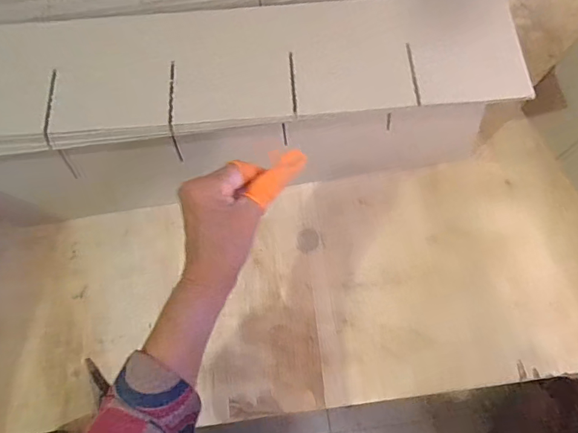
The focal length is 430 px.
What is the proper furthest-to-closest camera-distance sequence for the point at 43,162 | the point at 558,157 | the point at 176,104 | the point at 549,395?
the point at 549,395 > the point at 558,157 > the point at 43,162 > the point at 176,104

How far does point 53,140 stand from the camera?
0.408m

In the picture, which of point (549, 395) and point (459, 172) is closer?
point (459, 172)

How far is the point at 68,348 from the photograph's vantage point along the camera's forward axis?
0.475 meters

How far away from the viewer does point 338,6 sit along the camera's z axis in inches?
17.05

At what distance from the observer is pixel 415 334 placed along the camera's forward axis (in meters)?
0.454

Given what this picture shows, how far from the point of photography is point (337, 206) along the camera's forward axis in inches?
20.36

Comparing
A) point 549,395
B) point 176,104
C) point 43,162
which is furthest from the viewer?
point 549,395

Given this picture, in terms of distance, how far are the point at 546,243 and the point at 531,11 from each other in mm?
355

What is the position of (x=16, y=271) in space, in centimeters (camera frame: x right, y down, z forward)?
(-30.9, 6.2, 50.5)

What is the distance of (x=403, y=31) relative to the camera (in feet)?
1.381

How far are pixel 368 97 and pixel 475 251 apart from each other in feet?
0.717

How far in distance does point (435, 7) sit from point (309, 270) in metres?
0.305

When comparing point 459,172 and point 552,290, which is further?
point 459,172

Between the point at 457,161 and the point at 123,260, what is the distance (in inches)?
16.20

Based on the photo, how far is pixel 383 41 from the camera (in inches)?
16.44

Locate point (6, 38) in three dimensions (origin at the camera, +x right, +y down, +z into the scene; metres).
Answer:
(-0.277, -0.175, 0.433)

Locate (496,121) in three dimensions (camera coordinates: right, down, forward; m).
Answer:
(0.263, -0.121, 0.538)

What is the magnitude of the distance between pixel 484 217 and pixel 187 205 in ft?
1.123

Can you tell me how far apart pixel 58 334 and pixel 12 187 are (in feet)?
0.544

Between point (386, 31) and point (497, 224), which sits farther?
point (497, 224)

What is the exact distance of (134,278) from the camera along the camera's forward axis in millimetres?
488

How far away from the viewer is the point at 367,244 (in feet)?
1.631
